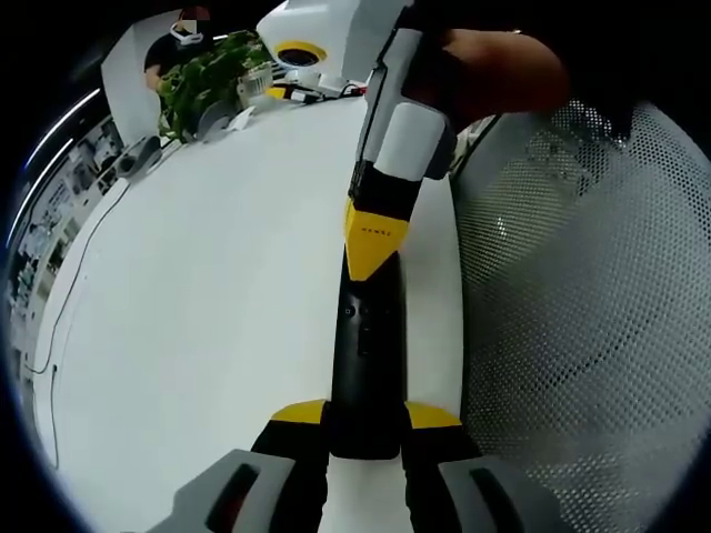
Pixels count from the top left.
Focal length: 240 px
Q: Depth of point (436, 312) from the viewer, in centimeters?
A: Roughly 15.1 cm from the viewpoint.
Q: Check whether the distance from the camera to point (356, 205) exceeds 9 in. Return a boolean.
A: false
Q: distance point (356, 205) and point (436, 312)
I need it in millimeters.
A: roughly 90 mm
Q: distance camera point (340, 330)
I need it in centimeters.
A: Approximately 13.8 cm.
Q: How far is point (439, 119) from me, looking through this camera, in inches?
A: About 2.6 in from the camera.
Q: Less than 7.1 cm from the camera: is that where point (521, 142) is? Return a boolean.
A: false
